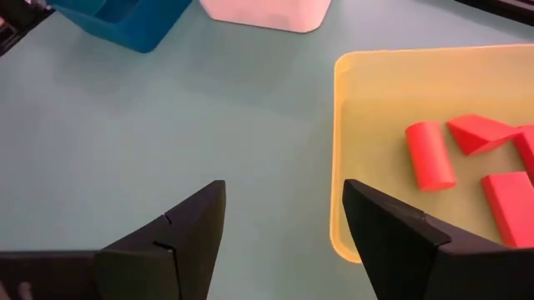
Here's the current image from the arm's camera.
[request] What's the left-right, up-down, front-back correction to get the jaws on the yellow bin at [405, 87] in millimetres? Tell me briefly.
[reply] 139 millimetres to the right, 16 millimetres up and 200 millimetres forward in the gripper frame.
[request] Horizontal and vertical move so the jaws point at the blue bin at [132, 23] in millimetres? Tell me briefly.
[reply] Slide 188 millimetres to the left and 85 millimetres up.
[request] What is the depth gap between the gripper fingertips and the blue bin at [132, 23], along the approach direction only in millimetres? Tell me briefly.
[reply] Approximately 301 millimetres.
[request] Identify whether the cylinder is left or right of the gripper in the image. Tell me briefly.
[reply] Going by the photo, right.
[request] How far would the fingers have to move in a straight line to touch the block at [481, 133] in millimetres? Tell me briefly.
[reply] I'd put it at 231 millimetres.
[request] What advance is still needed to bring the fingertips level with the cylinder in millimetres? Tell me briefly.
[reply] I'd say 131 millimetres.
